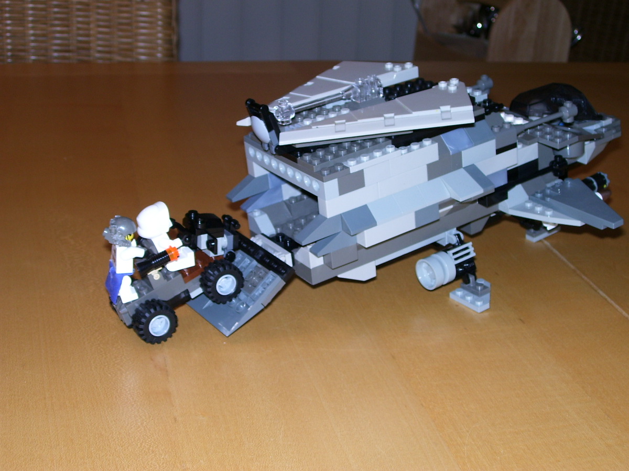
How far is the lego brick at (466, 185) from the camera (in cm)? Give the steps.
Edge pixels: (450, 196), (488, 179)
Real size ≈ 2.2 cm
Size in the image = √((488 − 450)² + (196 − 179)²) = 42 px
Focal length ≈ 1020 px
Depth = focal length × real size / size in the image = 1020 × 2.2 / 42 = 53.4 cm
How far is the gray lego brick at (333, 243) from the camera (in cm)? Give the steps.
Edge pixels: (310, 251), (355, 235)
Real size ≈ 2.4 cm
Size in the image = √((355 − 310)² + (251 − 235)²) = 48 px
Depth = focal length × real size / size in the image = 1020 × 2.4 / 48 = 51.0 cm
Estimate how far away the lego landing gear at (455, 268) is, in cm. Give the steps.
Edge pixels: (437, 252), (481, 311)
Real size ≈ 4.1 cm
Size in the image = √((481 − 437)² + (311 − 252)²) = 74 px
Depth = focal length × real size / size in the image = 1020 × 4.1 / 74 = 56.5 cm
